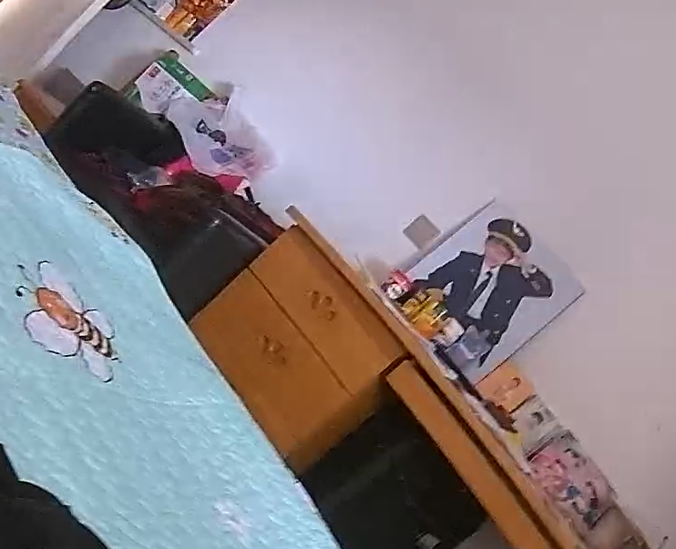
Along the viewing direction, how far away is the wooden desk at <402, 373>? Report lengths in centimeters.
From the lens, the wooden desk at <402, 373> is about 138.0cm away.
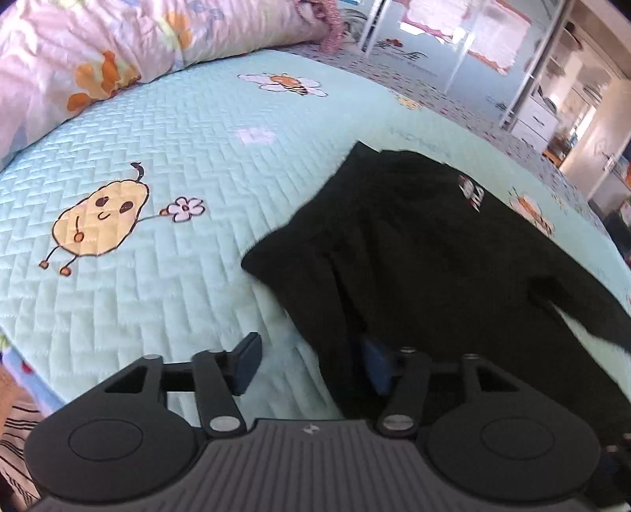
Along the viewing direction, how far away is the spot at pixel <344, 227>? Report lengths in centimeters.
From the lens, the spot at pixel <344, 227> is about 21.7cm away.
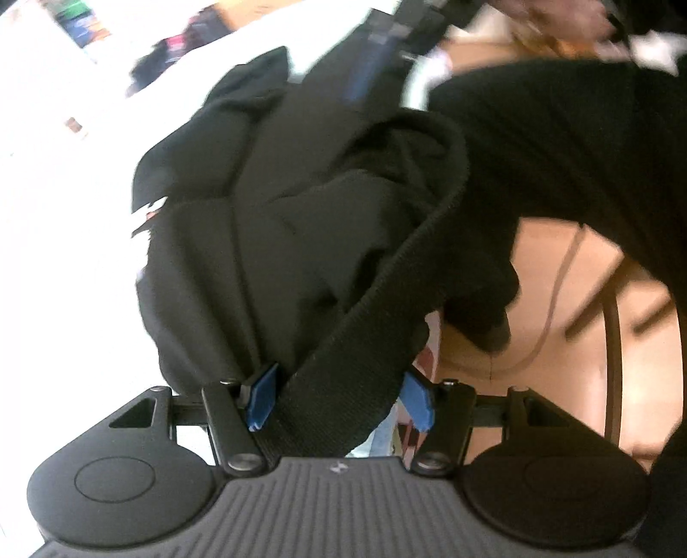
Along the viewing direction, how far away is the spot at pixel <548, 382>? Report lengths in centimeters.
From the lens, the spot at pixel <548, 382> is about 58.1cm away.
